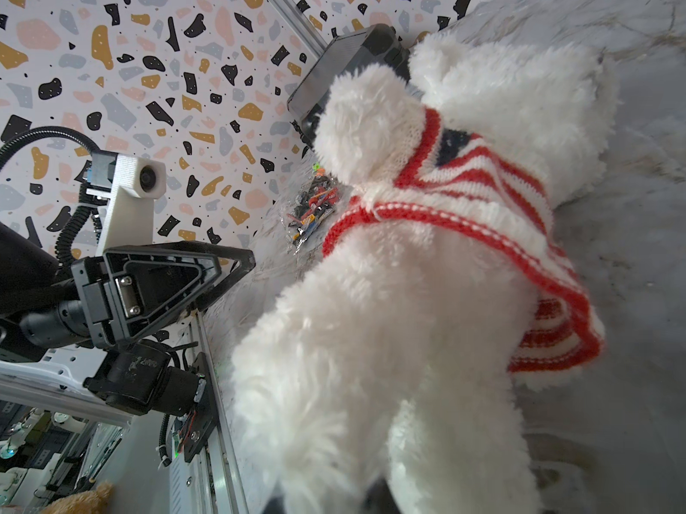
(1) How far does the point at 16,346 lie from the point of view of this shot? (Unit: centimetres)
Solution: Roughly 24.1 centimetres
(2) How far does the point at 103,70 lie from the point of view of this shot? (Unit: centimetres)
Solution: Roughly 59.3 centimetres
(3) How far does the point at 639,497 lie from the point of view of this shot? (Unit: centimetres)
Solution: Roughly 13.3 centimetres
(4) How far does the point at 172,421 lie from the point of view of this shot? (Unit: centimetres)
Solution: Roughly 51.6 centimetres
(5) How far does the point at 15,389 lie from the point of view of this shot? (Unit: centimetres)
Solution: Roughly 53.6 centimetres
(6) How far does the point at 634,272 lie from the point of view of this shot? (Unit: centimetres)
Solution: Roughly 17.3 centimetres
